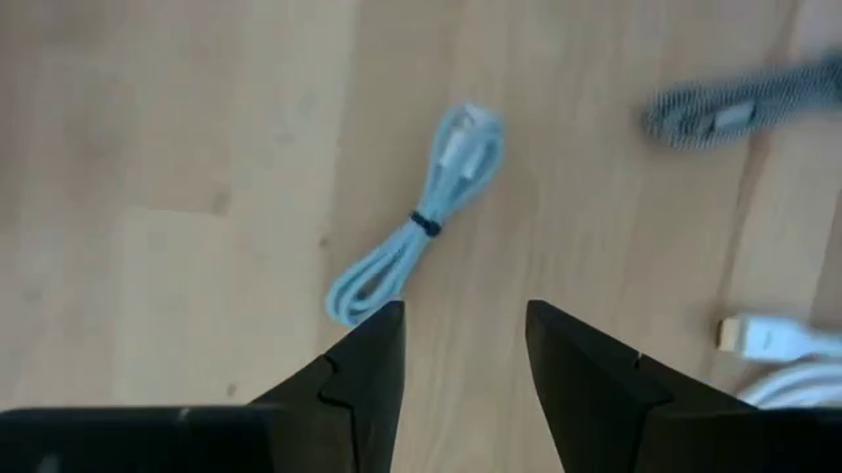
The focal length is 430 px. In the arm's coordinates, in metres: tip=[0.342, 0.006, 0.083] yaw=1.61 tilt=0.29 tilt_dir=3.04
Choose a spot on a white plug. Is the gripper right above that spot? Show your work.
White plug: at (767, 337)
Spot straight below the gripper: (438, 269)
Error right in the picture ≈ 0.148 m
Error up in the picture ≈ -0.029 m
Picture right, in the arm's axes = (cos(yaw), sin(yaw)) = (cos(1.61), sin(1.61)) = (-0.039, 0.999)
Picture up, in the arm's axes = (-sin(yaw), cos(yaw)) = (-0.999, -0.039)
Move = error right * picture right + error up * picture up = 0.148 * (-0.039, 0.999) + (-0.029) * (-0.999, -0.039) = (0.023, 0.149) m
Goal = tip + move = (0.342, 0.006) + (0.023, 0.149) = (0.365, 0.155) m
Distance to move = sqrt(0.023^2 + 0.149^2) = 0.151 m
Lined up (within 0.02 m)? 0.151 >= 0.02, so no
